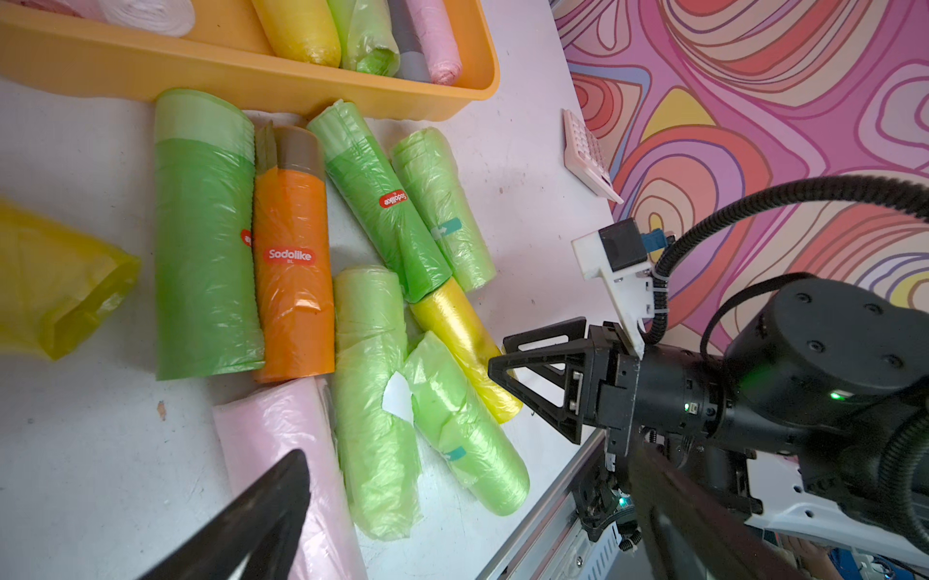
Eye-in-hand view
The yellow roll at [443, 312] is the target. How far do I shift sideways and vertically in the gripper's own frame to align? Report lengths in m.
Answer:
In the gripper's own frame, pointing the fingers straight at the yellow roll at [443, 312] calls for a shift of 0.018 m left and 0.050 m down.
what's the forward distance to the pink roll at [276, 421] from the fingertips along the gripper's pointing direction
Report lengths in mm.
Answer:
57 mm more.
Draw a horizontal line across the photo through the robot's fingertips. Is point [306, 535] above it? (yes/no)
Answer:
No.
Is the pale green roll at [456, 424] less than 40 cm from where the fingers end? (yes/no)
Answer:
Yes
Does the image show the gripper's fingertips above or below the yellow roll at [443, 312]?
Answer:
In the image, the gripper's fingertips are below the yellow roll at [443, 312].
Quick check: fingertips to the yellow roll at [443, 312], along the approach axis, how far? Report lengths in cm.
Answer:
About 16.3 cm, forward only.
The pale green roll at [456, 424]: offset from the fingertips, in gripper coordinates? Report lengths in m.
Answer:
It's 0.007 m left, 0.108 m down and 0.110 m forward.
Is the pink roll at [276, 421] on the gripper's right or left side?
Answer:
That's left.
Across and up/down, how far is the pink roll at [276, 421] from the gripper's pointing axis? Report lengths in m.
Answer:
The sideways and vertical offset from the gripper's axis to the pink roll at [276, 421] is 0.098 m left and 0.046 m down.
